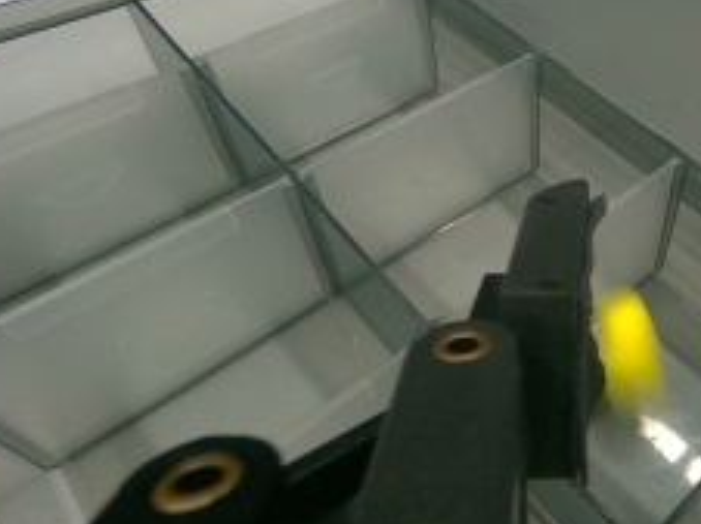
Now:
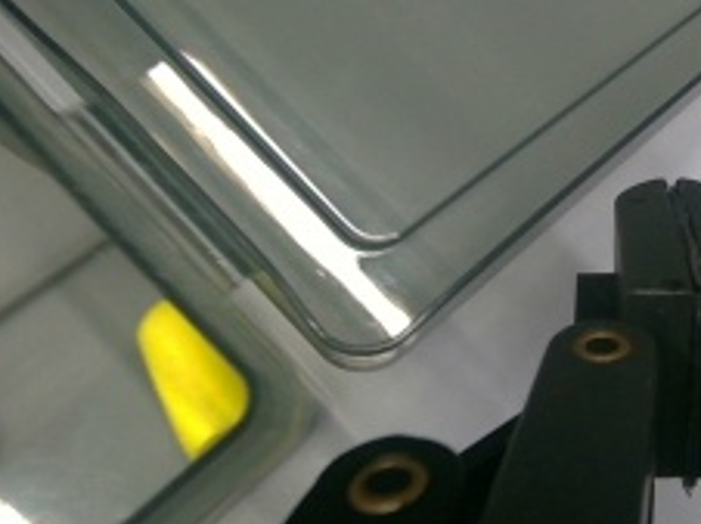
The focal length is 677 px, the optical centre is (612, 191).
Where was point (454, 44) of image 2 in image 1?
out of view
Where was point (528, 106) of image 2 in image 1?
out of view
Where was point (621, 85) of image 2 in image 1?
out of view
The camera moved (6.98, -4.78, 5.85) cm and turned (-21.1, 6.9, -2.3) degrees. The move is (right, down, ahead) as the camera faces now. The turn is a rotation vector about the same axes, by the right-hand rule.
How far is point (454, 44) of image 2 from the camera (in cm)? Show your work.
In image 1: out of view, so can't triangulate
Estimated depth ≈ 13.3 cm
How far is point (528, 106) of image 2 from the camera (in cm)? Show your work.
In image 1: out of view, so can't triangulate
Estimated depth ≈ 13.1 cm
